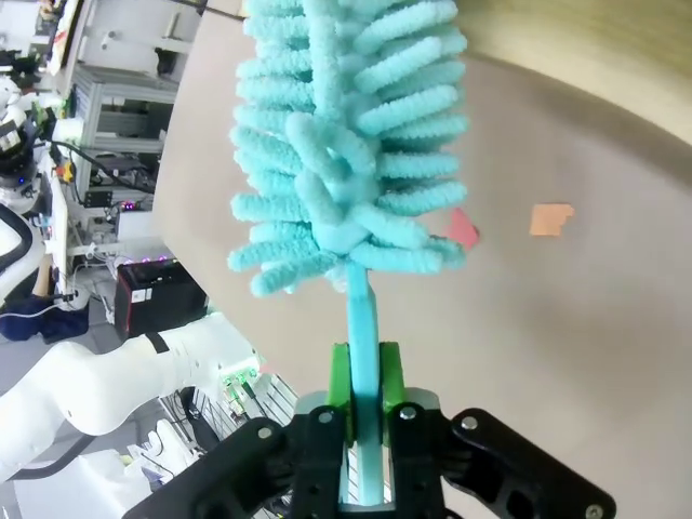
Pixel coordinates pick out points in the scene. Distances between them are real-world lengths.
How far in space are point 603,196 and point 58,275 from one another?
2.340 meters

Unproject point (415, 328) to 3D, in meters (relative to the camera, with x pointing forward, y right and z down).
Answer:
(0.356, 0.064, 0.056)

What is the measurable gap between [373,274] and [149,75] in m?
2.776

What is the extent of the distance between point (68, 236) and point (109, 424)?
1746mm

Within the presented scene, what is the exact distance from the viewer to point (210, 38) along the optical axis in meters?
0.512

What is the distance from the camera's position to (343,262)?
0.124 m

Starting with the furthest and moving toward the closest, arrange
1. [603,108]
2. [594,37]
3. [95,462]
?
[95,462], [603,108], [594,37]

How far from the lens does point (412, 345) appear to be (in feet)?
1.182

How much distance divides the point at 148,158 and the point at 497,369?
7.114 feet

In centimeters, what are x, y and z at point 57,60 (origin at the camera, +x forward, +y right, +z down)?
(121.6, -129.8, -93.5)

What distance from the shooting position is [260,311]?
1.628 feet

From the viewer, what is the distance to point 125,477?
779 millimetres

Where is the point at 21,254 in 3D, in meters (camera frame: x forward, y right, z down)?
(0.464, -0.518, -0.022)

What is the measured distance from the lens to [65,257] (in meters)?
1.696

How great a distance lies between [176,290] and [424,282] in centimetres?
191.5

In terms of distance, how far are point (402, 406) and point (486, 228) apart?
23.0 cm

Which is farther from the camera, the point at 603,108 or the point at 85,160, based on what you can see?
the point at 85,160

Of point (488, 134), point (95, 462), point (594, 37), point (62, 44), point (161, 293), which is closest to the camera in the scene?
point (594, 37)

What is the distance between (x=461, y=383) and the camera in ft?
1.088

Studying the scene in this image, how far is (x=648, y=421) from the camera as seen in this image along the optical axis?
225 millimetres

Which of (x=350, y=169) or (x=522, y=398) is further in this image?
(x=522, y=398)

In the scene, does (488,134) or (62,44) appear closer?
(488,134)

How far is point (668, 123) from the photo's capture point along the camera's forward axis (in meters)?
0.091
